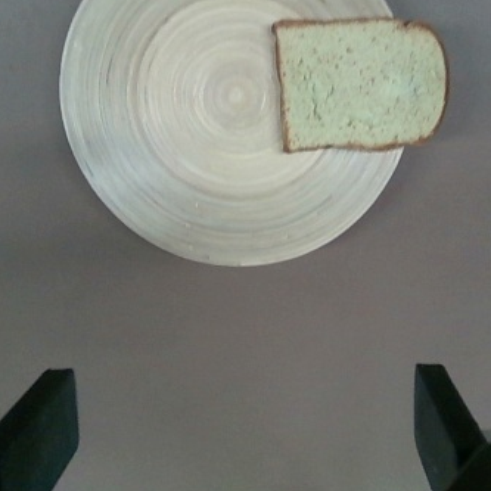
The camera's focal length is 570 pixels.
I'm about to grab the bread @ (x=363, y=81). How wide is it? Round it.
14 centimetres
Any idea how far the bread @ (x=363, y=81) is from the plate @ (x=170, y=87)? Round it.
17 centimetres
